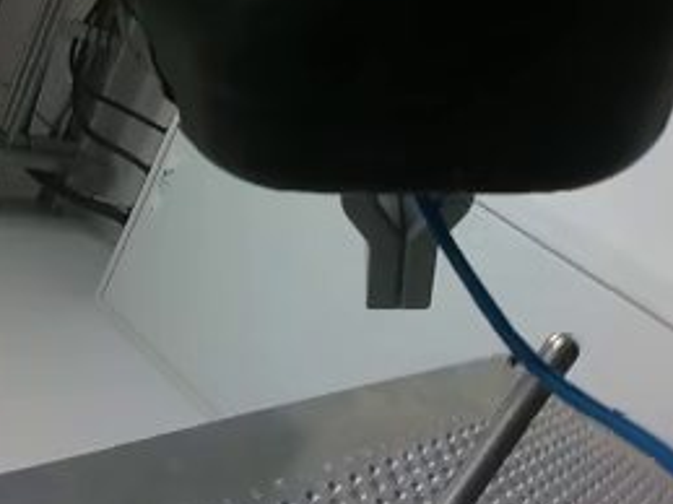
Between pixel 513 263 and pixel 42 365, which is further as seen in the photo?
pixel 42 365

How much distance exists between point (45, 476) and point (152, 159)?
5.740 ft

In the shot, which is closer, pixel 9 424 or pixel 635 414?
pixel 635 414

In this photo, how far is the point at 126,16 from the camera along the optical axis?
1.92 m

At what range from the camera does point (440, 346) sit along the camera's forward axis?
4.342ft

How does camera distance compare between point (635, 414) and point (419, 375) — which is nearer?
point (419, 375)

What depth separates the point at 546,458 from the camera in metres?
0.58

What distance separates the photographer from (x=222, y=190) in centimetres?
161.0

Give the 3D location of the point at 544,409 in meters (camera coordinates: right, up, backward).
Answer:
(0.175, -0.132, -0.662)

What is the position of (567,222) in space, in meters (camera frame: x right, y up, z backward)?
(0.411, 0.053, -1.402)

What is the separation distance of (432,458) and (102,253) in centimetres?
168.0

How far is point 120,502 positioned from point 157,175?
1.45m

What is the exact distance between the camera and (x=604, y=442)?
0.66 meters

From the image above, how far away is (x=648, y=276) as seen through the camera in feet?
4.31

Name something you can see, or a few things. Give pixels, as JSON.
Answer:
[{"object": "blue cable", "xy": [507, 339]}]

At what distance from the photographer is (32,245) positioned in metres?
1.89

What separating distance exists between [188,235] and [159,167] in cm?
17.3

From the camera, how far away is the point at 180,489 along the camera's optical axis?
0.35 m
